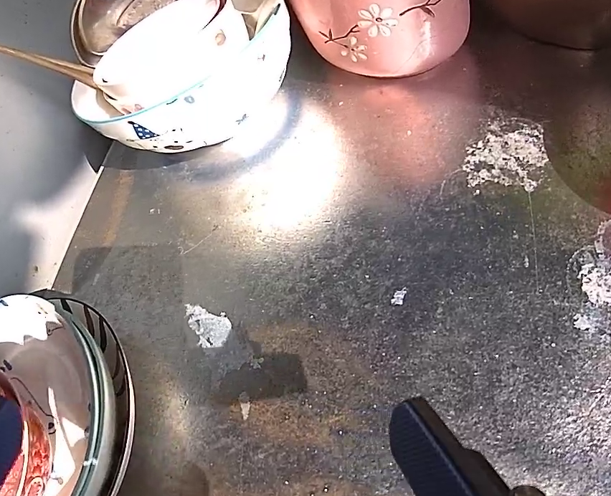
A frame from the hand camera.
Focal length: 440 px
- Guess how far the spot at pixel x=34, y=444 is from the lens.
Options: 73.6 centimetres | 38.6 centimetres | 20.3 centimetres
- 20.3 centimetres
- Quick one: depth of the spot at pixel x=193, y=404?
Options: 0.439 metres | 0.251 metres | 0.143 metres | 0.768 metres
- 0.251 metres
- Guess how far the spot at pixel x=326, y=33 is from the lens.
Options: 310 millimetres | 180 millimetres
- 310 millimetres
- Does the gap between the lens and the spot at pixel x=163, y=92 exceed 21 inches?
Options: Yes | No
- No
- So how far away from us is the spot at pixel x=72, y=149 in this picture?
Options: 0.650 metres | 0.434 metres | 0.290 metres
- 0.434 metres
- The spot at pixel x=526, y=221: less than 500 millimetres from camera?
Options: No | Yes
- Yes
